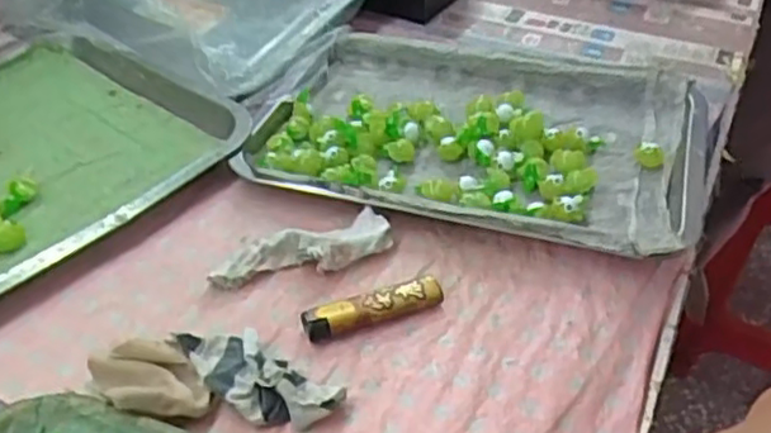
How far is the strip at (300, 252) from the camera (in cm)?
46.5
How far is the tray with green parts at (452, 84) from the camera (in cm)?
55.6
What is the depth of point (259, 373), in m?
0.379
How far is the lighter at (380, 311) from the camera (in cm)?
43.1
